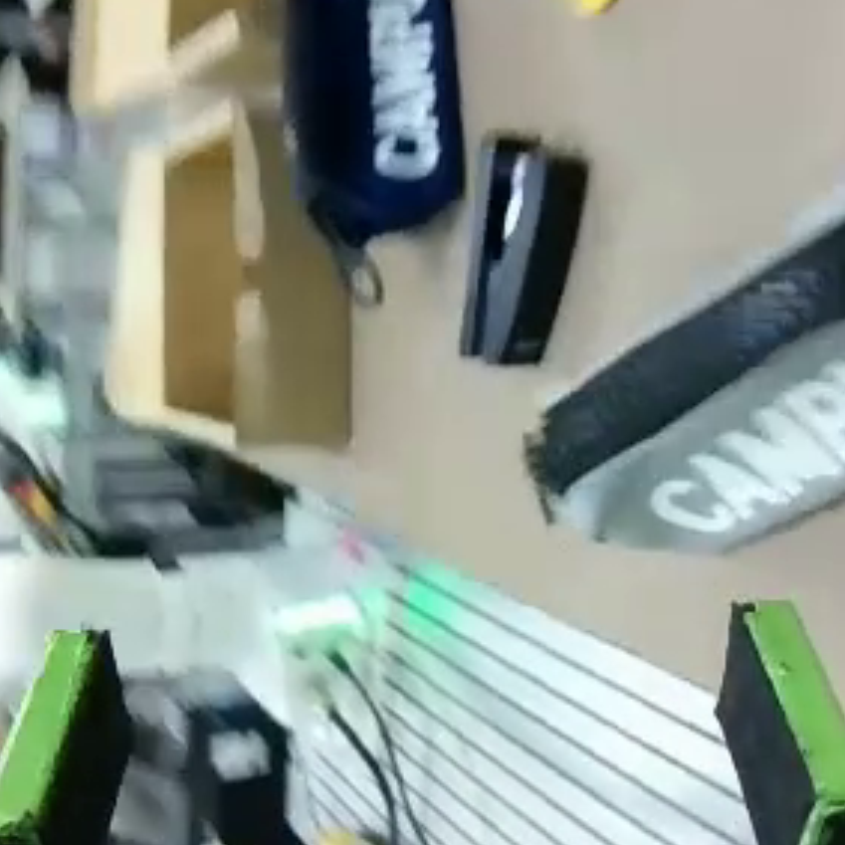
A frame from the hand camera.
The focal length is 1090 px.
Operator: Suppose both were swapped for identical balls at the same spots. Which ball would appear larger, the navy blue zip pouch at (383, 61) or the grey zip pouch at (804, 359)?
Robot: The grey zip pouch
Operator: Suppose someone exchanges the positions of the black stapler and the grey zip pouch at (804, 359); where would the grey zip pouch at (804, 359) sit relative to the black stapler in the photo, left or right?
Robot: Left
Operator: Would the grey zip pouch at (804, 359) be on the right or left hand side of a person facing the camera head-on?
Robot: Left
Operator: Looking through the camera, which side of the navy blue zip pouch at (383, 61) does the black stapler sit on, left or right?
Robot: Right
